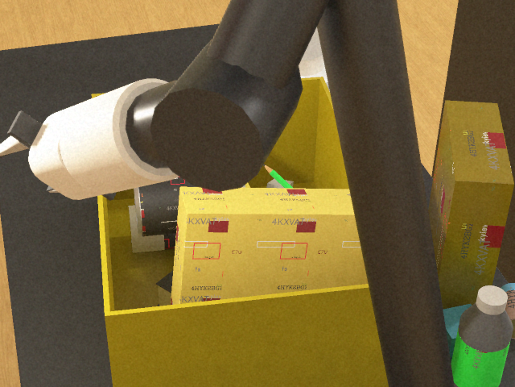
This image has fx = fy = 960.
Q1. How far off is the bottle seen at 482,340 from whoever took this picture?
A1. 98.1 cm

Q2. Taking depth into account, what's the distance between the box seen at 469,199 and the bottle seen at 482,340?
A2. 14.8 cm

Q3. Estimate the camera's range to the box seen at 469,199.
A3. 101.3 cm

Q4. Assess if the point at 315,268 is at a larger distance from the camera than the point at 278,143. True or false?
A4. False

Q5. Say the depth of the point at 121,272.
A5. 119.1 cm

